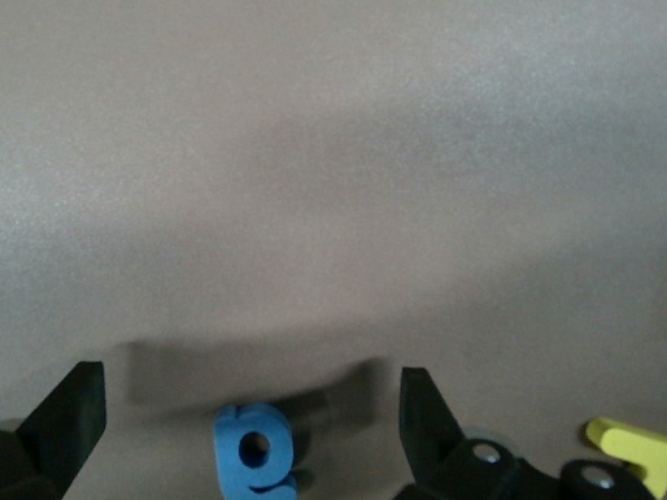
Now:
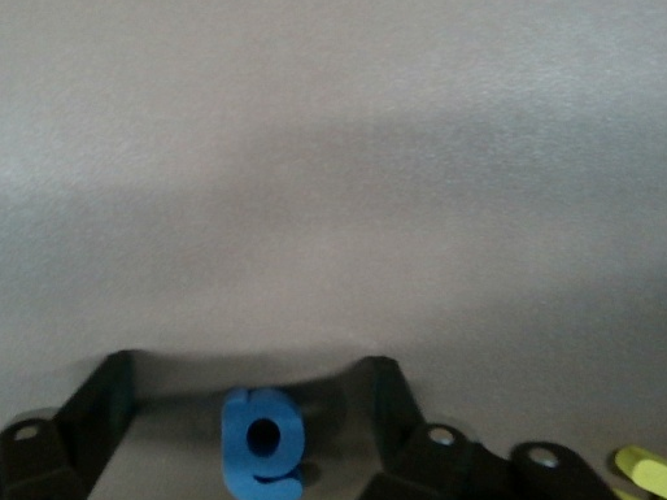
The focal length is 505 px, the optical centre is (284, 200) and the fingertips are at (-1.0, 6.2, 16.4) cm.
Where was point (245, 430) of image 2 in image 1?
[236, 443]
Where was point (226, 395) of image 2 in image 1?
[216, 411]
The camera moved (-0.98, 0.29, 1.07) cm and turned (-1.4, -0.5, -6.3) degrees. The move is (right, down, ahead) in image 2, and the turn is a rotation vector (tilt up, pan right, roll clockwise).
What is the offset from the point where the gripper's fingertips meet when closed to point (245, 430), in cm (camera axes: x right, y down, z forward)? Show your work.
Match in image 1: (236, 443)
Lens distortion: small
Corrected for the turn = (236, 443) rotated by (1.4, 0.5, 6.3) degrees = (216, 421)
Parallax in x = 216 - 245 = -29 px
Pixels from centre = 216 - 284 = -68 px
Depth = (focal length × move right - pixels from centre × move ahead) / parallax = (505 × (-0.98) - (-68) × 1.07) / (-29) = (-494.9 - (-72.76)) / (-29) = -422.14 / (-29) = 14.6 cm
Right of the camera = (x - centre x) × depth / focal length = (245 - 284) × 14.6 / 505 = -1.1 cm
Down from the camera = (y - centre y) × depth / focal length = (430 - 200) × 14.6 / 505 = 6.6 cm
From the fingertips = (right, down, depth) - fingertips = (-1.1, 6.6, 14.6) - (-1.0, 6.2, 16.4) = (-0.1, 0.4, -1.8) cm
Between the fingers? yes
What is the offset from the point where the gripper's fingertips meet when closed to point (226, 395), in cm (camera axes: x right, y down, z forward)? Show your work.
Match in image 1: (216, 411)
Lens distortion: small
Corrected for the turn = (216, 411) rotated by (1.4, 0.5, 6.3) degrees = (199, 388)
Parallax in x = 199 - 226 = -27 px
Pixels from centre = 199 - 284 = -85 px
Depth = (focal length × move right - pixels from centre × move ahead) / parallax = (505 × (-0.98) - (-85) × 1.07) / (-27) = (-494.9 - (-90.95)) / (-27) = -403.95 / (-27) = 15.0 cm
Right of the camera = (x - centre x) × depth / focal length = (226 - 284) × 15.0 / 505 = -1.7 cm
Down from the camera = (y - centre y) × depth / focal length = (395 - 200) × 15.0 / 505 = 5.8 cm
From the fingertips = (right, down, depth) - fingertips = (-1.7, 5.8, 15.0) - (-1.0, 6.2, 16.4) = (-0.7, -0.4, -1.4) cm
Between the fingers? yes
